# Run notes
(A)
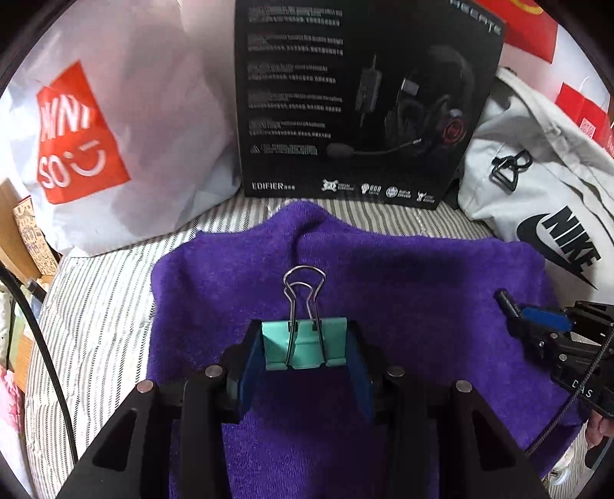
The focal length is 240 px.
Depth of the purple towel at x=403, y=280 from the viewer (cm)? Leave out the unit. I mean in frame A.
15.9
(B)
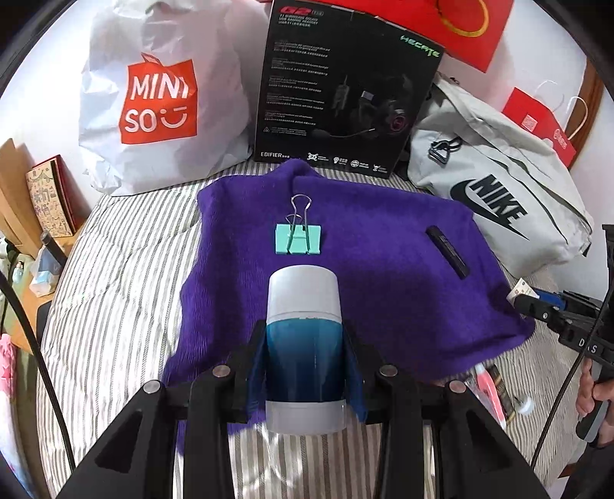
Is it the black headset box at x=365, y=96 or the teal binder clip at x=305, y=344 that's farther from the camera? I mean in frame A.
black headset box
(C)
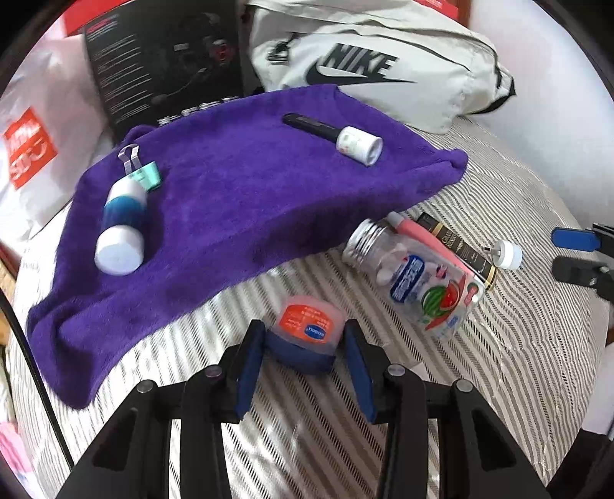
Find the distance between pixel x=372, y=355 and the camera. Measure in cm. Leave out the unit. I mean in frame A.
8.3
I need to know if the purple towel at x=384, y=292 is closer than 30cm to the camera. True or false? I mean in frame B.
True
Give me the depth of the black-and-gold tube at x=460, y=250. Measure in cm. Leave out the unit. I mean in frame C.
14.5
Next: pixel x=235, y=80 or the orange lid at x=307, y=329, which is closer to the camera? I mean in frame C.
orange lid at x=307, y=329
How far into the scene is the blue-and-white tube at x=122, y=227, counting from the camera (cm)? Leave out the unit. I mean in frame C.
12.4
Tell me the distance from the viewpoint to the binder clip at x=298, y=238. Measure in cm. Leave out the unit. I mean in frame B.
21.6
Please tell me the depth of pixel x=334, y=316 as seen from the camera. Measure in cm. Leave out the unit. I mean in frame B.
9.9
